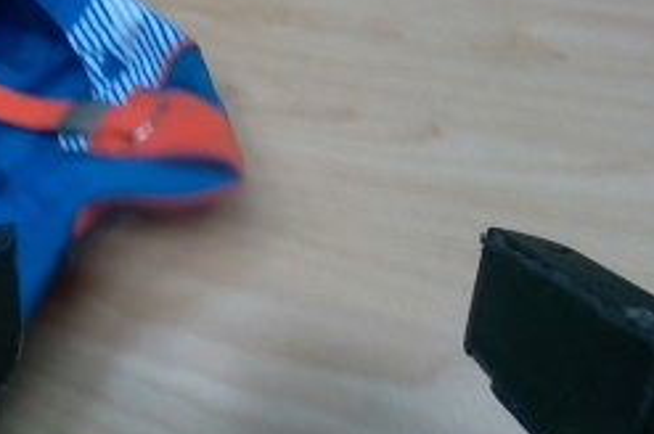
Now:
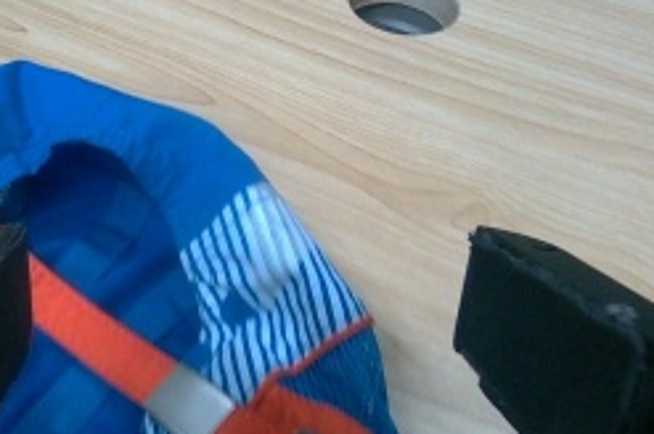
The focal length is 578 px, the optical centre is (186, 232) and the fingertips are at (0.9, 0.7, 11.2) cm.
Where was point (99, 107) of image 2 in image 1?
out of view
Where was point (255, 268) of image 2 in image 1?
[116, 28]
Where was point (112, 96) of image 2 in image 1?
out of view
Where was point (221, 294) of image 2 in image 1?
[99, 58]
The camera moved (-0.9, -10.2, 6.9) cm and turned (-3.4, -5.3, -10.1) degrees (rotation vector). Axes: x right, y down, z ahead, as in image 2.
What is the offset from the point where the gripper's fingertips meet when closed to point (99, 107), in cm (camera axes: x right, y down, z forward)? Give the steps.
In image 1: out of view, so can't triangulate
Depth by eye: about 16.3 cm
Right of the camera = (x - centre x) * depth / focal length = (99 - 186) * 16.3 / 578 = -2.5 cm
Down from the camera = (y - centre y) * depth / focal length = (107 - 232) * 16.3 / 578 = -3.5 cm
From the fingertips = (right, down, depth) - fingertips = (-2.5, -3.5, 16.3) - (0.9, 0.7, 11.2) = (-3.4, -4.2, 5.1) cm
Would closing now pinch that exact spot? no
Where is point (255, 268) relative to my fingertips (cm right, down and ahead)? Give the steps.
In image 1: (116, 28)
Lens distortion: small
Corrected for the turn = (116, 28) rotated by (3.4, 5.3, 10.1) degrees = (209, -15)
Parallax in y = -15 - 268 = -283 px
Pixels from centre = -15 - 232 = -247 px
Depth = (focal length * move down - pixels from centre * move ahead) / parallax = (578 * (-10.2) - (-247) * 6.9) / (-283) = (-5895.6 - (-1704.3)) / (-283) = -4191.3 / (-283) = 14.8 cm
Right of the camera = (x - centre x) * depth / focal length = (255 - 186) * 14.8 / 578 = 1.8 cm
Down from the camera = (y - centre y) * depth / focal length = (268 - 232) * 14.8 / 578 = 0.9 cm
From the fingertips = (right, down, depth) - fingertips = (1.8, 0.9, 14.8) - (0.9, 0.7, 11.2) = (0.9, 0.2, 3.6) cm
Would closing now pinch that exact spot? no
